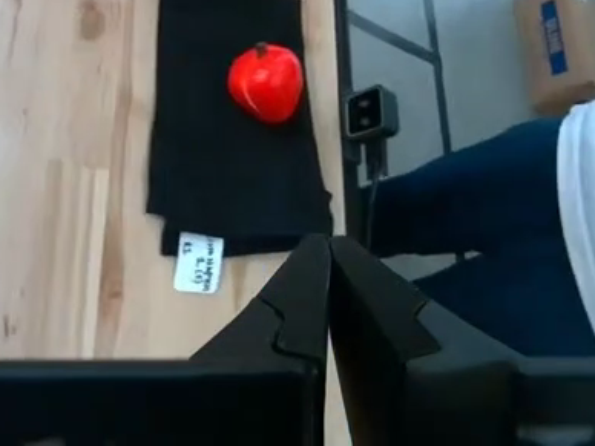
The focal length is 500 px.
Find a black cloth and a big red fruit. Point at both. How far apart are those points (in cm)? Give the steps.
Black cloth: pixel (236, 190), depth ≈ 38.8 cm
Big red fruit: pixel (264, 72), depth ≈ 39.0 cm
Difference across the image ≈ 9.5 cm
Depth difference = 39.0 − 38.8 = 0.2 cm
Distance = √(difference across the image² + depth difference²) = √(9.5² + 0.2²) = 9.5 cm
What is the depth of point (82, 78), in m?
0.345
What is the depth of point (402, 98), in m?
2.167
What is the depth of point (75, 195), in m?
0.323
